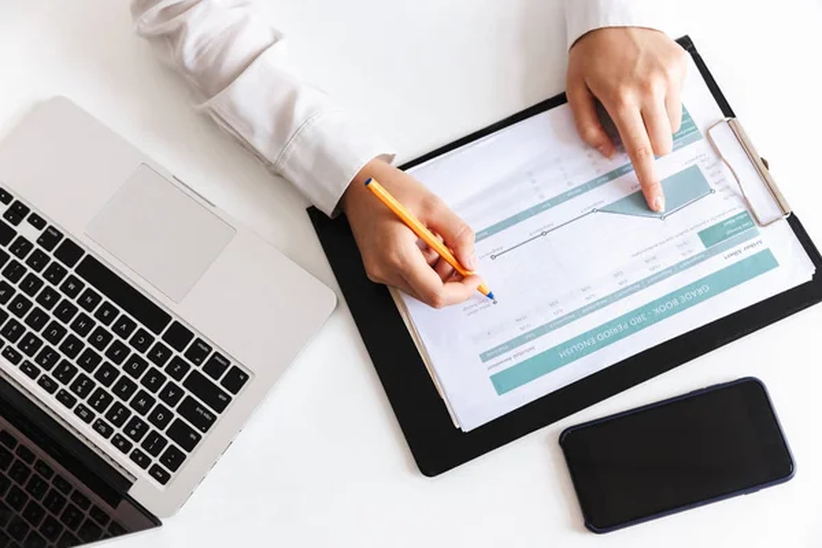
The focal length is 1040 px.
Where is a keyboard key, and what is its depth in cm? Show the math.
Pixel: (123, 295)
Opposite edges: (81, 262), (165, 326)
Span in pixels = sqrt((165 - 81)^2 + (326 - 262)^2) = 106 px
True span: about 8.0 cm
Distance from the camera = focal length * true span / span in pixels = 1040 * 8.0 / 106 = 78.5 cm
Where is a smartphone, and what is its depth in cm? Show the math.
Pixel: (677, 454)
Opposite edges: (573, 481), (781, 429)
Span in pixels = sqrt((781 - 573)^2 + (481 - 429)^2) = 214 px
True span: about 15.8 cm
Distance from the camera = focal length * true span / span in pixels = 1040 * 15.8 / 214 = 76.8 cm
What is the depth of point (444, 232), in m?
0.782
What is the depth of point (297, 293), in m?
0.791
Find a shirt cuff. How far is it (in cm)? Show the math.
Pixel: (329, 158)
Opposite edges: (293, 181), (370, 130)
Span in pixels = sqrt((370 - 293)^2 + (181 - 130)^2) = 92 px
True span: about 7.1 cm
Distance from the camera = focal length * true span / span in pixels = 1040 * 7.1 / 92 = 80.3 cm
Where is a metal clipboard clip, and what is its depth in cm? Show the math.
Pixel: (748, 171)
Opposite edges: (719, 121), (778, 219)
Span in pixels = sqrt((778 - 719)^2 + (219 - 121)^2) = 114 px
True span: about 8.9 cm
Distance from the camera = focal length * true span / span in pixels = 1040 * 8.9 / 114 = 81.2 cm
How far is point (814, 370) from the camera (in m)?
0.782
